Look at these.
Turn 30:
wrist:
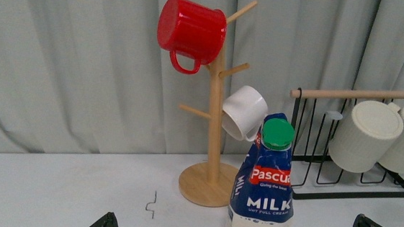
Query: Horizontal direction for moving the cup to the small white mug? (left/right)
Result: Right.
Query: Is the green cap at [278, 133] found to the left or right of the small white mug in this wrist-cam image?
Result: Left.
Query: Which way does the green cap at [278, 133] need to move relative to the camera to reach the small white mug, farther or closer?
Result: Farther.
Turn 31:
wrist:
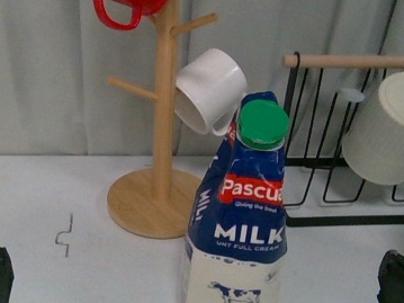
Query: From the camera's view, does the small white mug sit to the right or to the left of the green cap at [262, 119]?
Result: Right.
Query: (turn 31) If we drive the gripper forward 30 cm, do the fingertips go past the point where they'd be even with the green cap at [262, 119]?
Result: Yes.
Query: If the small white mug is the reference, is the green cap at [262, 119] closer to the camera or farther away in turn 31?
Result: Closer.
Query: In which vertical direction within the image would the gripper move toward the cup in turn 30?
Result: Up.
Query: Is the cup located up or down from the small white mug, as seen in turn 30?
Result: Up.
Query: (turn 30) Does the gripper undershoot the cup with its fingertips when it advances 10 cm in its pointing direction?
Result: Yes.
